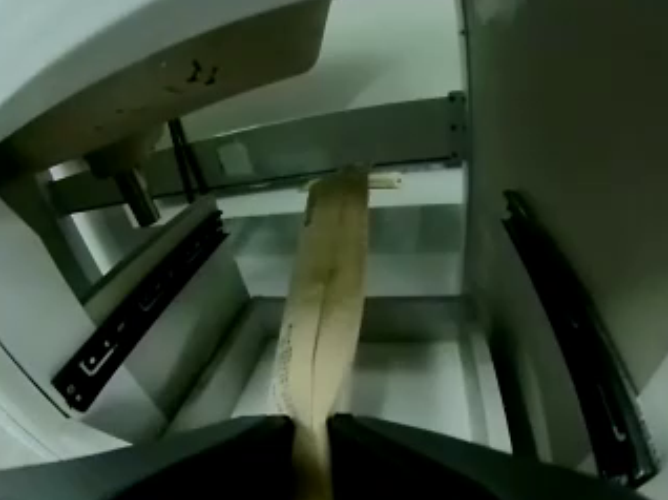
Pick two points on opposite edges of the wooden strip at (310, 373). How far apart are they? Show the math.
True size ≈ 2.6 cm
Opposite edges: (276, 372), (347, 376)
Size in pixels = sqrt((347 - 276)^2 + (376 - 372)^2) = 71 px
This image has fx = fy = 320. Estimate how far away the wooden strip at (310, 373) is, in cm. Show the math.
Distance from the camera = focal length * true size / size in pixels = 320 * 2.6 / 71 = 11.7 cm
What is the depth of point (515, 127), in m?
0.215
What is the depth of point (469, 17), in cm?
27.5
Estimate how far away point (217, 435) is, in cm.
8.0
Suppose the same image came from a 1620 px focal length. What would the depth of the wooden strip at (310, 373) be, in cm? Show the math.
Distance from the camera = focal length * true size / size in pixels = 1620 * 2.6 / 71 = 59.3 cm
